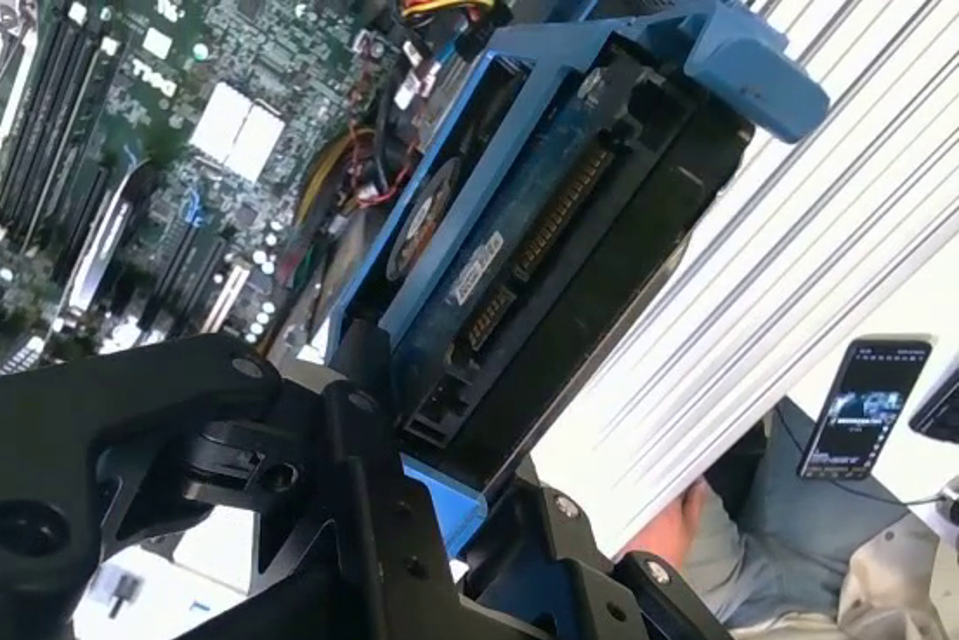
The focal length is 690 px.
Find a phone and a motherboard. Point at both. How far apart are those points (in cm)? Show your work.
Phone: at (862, 408), depth ≈ 67.6 cm
Motherboard: at (111, 155), depth ≈ 42.4 cm
Difference across the image ≈ 65.7 cm
Depth difference = 67.6 - 42.4 = 25.2 cm
Total distance = √(difference across the image² + depth difference²) = √(65.7² + 25.2²) = 70.4 cm
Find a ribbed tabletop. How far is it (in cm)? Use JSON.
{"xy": [784, 262], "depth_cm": 48.8}
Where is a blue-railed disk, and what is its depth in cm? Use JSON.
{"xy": [543, 243], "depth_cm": 11.1}
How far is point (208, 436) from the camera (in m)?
0.099
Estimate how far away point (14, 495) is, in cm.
6.8
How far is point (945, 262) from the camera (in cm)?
60.4
